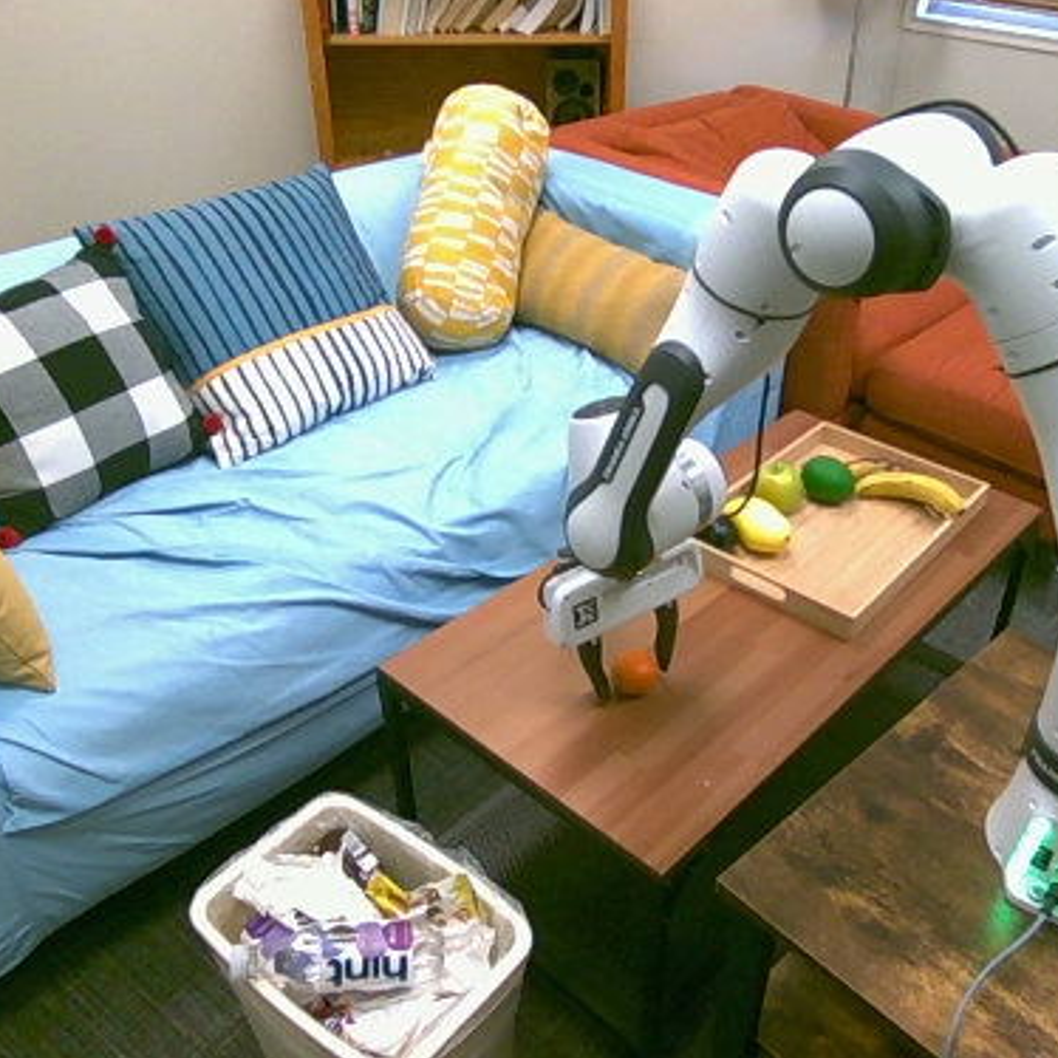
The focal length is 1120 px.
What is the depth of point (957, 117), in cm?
83.2
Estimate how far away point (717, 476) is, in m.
1.11
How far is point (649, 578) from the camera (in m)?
1.25
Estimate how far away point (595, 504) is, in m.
1.04
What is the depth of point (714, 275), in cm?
93.3
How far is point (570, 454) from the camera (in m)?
1.16
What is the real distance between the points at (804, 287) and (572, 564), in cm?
41.8
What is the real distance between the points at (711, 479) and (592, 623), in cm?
22.5
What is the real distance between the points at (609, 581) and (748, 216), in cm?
45.9
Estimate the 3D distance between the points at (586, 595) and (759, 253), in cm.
45.1
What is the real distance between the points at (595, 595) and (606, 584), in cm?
1.7
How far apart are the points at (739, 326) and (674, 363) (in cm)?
6.2
